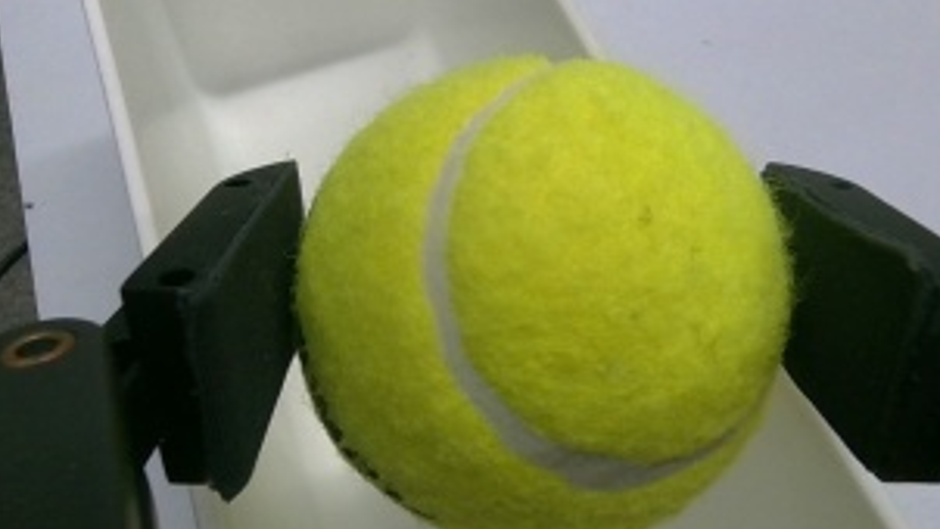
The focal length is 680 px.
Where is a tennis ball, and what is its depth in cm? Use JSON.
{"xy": [543, 262], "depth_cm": 6.0}
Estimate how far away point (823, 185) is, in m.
0.098
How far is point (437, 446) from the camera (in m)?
0.065
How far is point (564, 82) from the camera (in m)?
0.069
